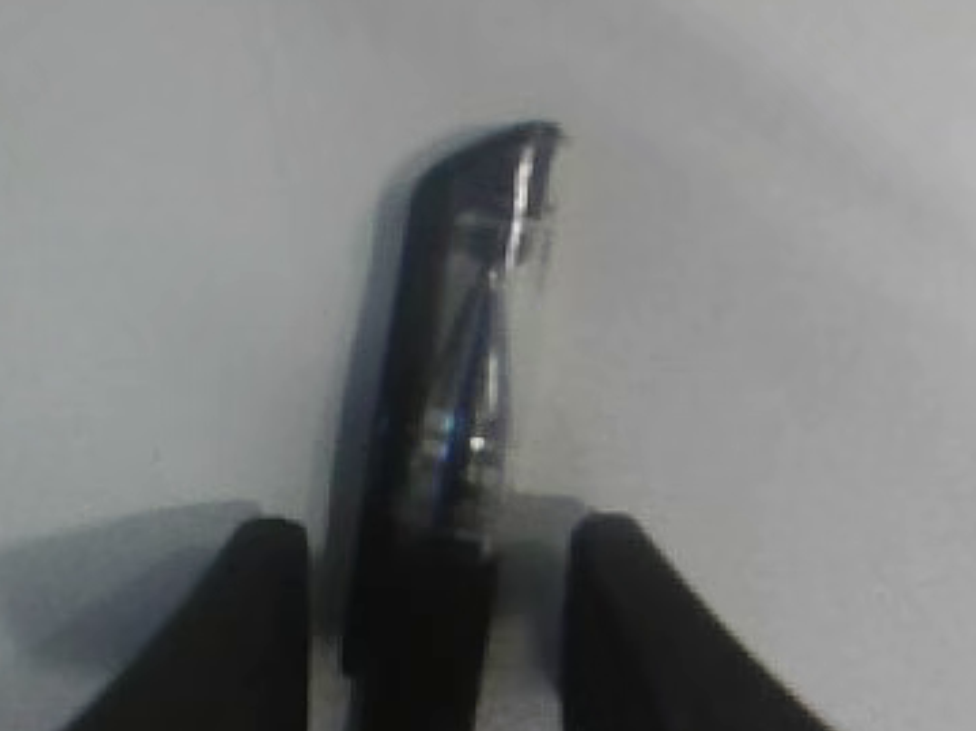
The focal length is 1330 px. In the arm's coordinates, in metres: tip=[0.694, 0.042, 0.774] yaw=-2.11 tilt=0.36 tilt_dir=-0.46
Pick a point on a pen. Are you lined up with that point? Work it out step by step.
Pen: at (452, 476)
Going straight down, the gripper lands at: (437, 616)
Offset right in the picture ≈ 0.001 m
Offset up in the picture ≈ 0.014 m
Picture right, in the arm's axes = (cos(yaw), sin(yaw)) = (cos(-2.11), sin(-2.11)) = (-0.513, -0.858)
Picture up, in the arm's axes = (-sin(yaw), cos(yaw)) = (0.858, -0.513)
Move = offset right × picture right + offset up × picture up = 0.001 × (-0.513, -0.858) + 0.014 × (0.858, -0.513) = (0.011, -0.008) m
Goal = tip + move = (0.694, 0.042) + (0.011, -0.008) = (0.705, 0.034) m
Length of the move = √(0.011² + (-0.008)²) = 0.014 m
Lined up (within 0.02 m)? 0.014 < 0.02, so yes
